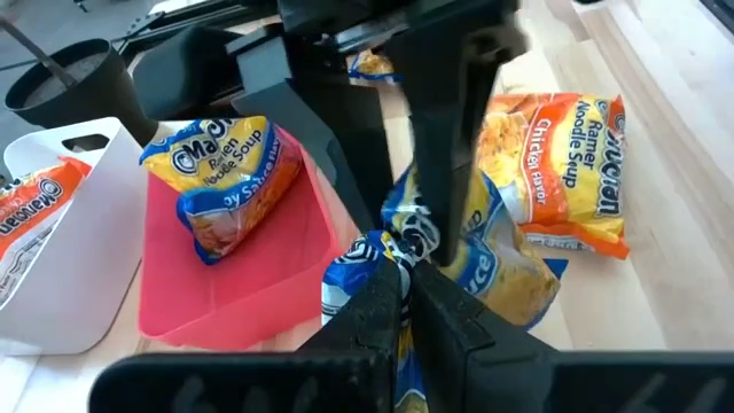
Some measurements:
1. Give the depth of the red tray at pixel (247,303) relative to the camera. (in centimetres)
approx. 20.7 centimetres
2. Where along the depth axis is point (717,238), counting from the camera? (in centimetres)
approx. 22.4 centimetres
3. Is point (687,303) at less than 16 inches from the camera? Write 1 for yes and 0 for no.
1
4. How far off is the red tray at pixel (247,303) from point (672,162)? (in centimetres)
approx. 30.2 centimetres
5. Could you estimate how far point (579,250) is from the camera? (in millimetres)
approx. 241 millimetres
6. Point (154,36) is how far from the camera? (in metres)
approx. 0.598 metres
